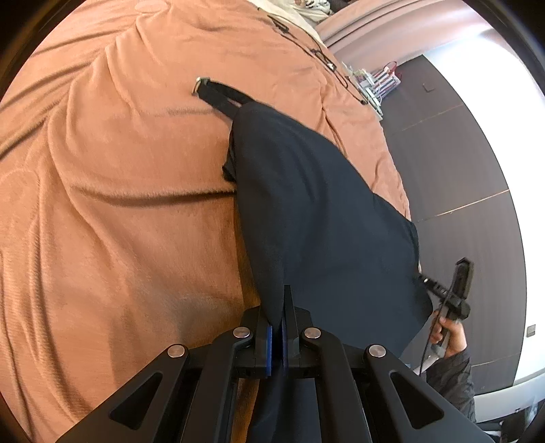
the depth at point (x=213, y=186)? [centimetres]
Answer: roughly 13.4 cm
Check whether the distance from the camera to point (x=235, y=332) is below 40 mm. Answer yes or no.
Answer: no
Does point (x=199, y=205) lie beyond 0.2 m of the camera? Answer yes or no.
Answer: no
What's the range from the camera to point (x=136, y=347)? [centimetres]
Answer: roughly 8.3 cm
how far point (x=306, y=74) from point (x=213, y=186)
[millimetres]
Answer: roughly 382 mm
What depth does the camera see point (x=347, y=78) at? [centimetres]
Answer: roughly 57.4 cm
